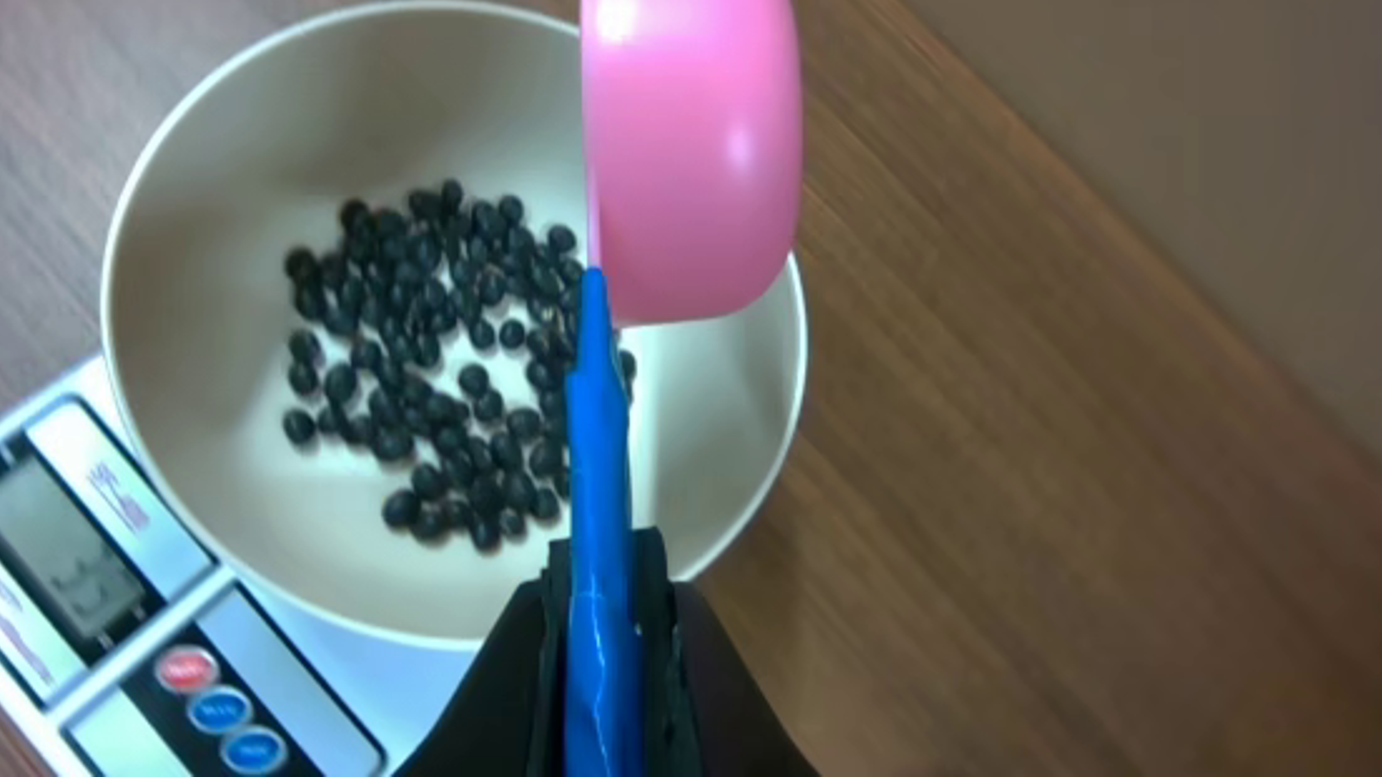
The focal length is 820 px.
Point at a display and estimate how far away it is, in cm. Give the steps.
Pixel: (79, 572)
Edges: (0, 481), (114, 621)
Span in pixels = sqrt((114 - 0)**2 + (621 - 481)**2) = 181 px
Real span ~ 5.1 cm
Depth = focal length * real span / span in pixels = 820 * 5.1 / 181 = 23.1 cm
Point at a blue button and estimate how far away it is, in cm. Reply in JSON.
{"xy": [216, 710], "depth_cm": 21.9}
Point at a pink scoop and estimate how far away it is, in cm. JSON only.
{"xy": [691, 53], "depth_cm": 11.9}
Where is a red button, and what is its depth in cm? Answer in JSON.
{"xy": [184, 672], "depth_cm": 22.0}
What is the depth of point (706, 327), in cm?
25.3
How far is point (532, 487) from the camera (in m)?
0.24
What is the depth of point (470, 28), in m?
0.23
